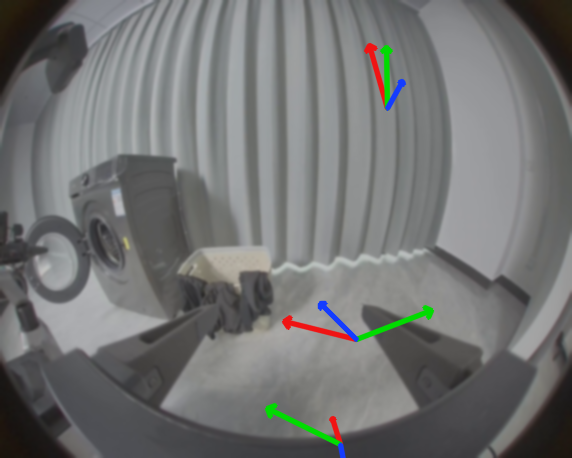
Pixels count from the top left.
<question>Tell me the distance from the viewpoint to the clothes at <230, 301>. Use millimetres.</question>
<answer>513 mm</answer>
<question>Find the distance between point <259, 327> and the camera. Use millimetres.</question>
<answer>638 mm</answer>
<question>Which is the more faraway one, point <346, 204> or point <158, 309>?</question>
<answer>point <346, 204></answer>
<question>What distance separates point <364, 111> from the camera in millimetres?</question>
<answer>811 mm</answer>
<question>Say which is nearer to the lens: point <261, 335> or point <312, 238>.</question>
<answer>point <261, 335></answer>
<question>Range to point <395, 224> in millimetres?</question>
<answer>1118 mm</answer>
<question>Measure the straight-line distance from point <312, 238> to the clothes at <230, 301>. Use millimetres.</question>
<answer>763 mm</answer>
